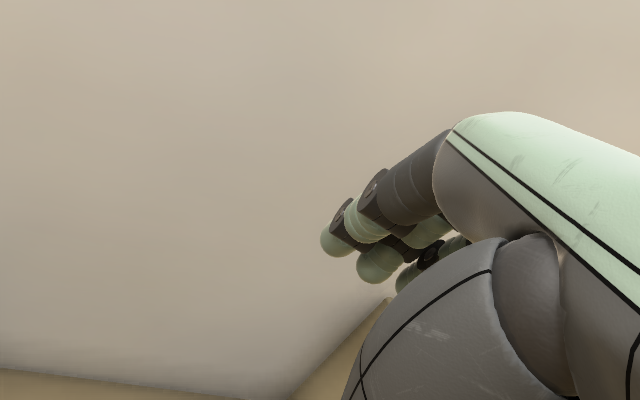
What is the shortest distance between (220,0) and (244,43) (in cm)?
2.3

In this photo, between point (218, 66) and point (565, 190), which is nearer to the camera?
point (565, 190)

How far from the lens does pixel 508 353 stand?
0.279ft

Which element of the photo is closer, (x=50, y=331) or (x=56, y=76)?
(x=56, y=76)

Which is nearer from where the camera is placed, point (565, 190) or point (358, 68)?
point (565, 190)

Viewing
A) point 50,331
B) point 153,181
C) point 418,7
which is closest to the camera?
point 418,7

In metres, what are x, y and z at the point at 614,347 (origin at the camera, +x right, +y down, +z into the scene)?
(0.039, 0.019, 0.069)

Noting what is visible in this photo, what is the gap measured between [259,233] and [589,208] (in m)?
0.257

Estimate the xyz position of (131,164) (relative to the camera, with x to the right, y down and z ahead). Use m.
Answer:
(-0.098, -0.019, 0.273)

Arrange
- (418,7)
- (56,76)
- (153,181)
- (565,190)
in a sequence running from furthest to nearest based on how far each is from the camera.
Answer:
1. (153,181)
2. (418,7)
3. (56,76)
4. (565,190)

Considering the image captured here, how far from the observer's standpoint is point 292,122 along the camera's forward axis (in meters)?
0.281

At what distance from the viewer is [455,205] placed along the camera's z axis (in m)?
0.128

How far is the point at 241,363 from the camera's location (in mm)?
412

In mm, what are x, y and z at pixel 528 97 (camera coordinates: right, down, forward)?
(123, -60, 309)

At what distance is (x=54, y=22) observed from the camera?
0.724 ft

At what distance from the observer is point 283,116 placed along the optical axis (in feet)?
0.909

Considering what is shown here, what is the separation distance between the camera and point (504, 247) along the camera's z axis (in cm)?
9.8

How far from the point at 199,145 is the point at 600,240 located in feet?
0.744

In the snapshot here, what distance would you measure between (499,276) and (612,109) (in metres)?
0.295

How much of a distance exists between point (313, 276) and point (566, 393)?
0.928ft

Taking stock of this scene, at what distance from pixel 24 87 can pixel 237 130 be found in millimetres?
99

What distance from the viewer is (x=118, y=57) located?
0.236 m

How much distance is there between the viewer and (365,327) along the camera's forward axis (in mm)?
410
